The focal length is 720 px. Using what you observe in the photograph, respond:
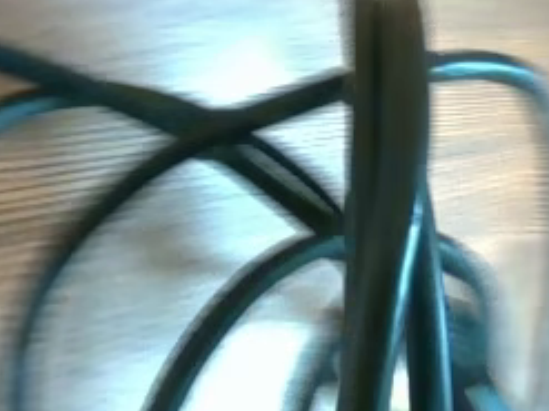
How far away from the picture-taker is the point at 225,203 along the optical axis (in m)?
0.20

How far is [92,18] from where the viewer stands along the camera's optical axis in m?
0.17

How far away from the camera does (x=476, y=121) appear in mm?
284

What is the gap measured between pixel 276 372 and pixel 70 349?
0.235 feet

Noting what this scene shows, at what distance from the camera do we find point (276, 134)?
211mm

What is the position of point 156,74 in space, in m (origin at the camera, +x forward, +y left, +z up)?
(0.181, 0.028, 0.032)

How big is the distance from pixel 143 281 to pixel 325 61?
0.09 metres

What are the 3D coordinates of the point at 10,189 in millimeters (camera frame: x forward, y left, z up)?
(162, 56, 3)

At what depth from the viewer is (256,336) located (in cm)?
21.8

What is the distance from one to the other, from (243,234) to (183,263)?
0.02 m

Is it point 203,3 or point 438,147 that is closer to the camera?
point 203,3

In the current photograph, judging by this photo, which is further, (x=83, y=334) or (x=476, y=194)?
(x=476, y=194)

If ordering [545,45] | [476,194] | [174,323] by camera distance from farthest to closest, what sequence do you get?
1. [545,45]
2. [476,194]
3. [174,323]

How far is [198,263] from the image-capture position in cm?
20.0

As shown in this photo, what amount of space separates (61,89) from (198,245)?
2.21 inches

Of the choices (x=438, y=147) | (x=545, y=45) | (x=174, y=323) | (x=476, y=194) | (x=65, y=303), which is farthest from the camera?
(x=545, y=45)

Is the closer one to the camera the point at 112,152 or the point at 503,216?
the point at 112,152

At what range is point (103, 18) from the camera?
0.556 ft

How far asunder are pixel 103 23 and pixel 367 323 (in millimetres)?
116

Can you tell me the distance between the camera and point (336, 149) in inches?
8.98

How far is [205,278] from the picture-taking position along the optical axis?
202 millimetres

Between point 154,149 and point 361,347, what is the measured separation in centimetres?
11.5

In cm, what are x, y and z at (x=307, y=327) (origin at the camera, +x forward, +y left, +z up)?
(23.3, -1.1, -3.9)
